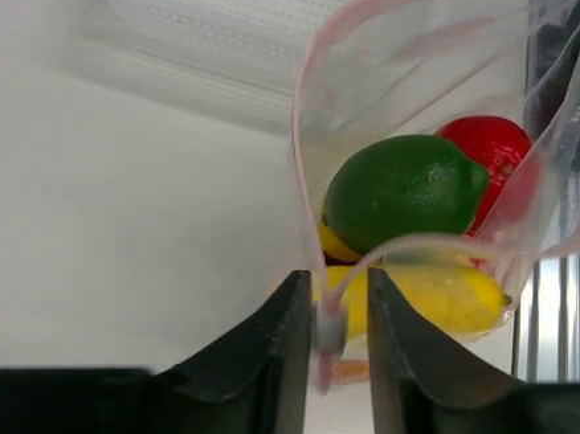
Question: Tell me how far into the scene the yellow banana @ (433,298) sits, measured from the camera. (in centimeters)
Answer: Looks like 25.8 cm.

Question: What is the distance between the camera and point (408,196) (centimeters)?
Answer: I'd say 27.6 cm.

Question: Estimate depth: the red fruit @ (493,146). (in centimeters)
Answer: I'd estimate 31.0 cm.

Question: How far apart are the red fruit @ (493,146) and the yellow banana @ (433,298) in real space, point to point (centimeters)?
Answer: ~11.3 cm

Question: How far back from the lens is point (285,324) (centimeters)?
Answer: Its depth is about 11.1 cm.

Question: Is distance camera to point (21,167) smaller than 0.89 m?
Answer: Yep.

